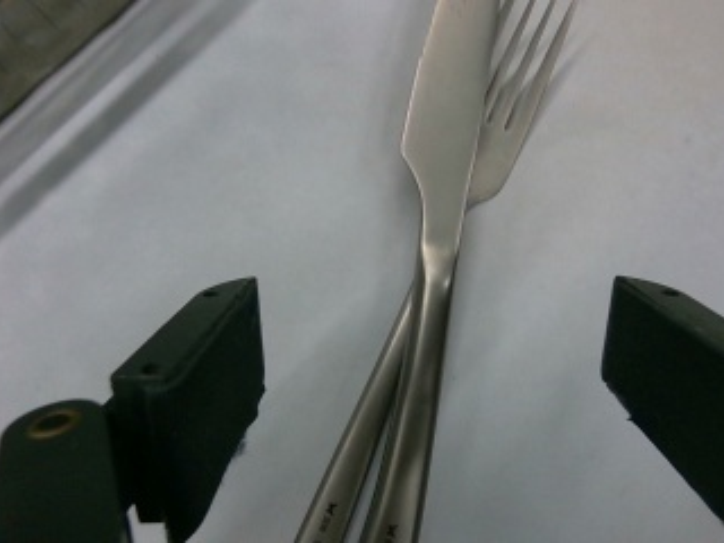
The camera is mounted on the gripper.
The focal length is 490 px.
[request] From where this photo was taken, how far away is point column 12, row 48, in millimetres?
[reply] Maybe 139mm.
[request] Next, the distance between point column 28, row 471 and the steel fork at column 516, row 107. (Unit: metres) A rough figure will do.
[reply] 0.15m
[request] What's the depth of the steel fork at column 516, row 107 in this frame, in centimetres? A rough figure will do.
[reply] Its depth is about 15cm.
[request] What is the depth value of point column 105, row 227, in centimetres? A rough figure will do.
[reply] About 15cm.
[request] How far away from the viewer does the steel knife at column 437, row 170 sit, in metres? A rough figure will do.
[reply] 0.13m or so.
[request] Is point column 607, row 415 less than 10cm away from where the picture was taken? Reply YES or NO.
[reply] NO
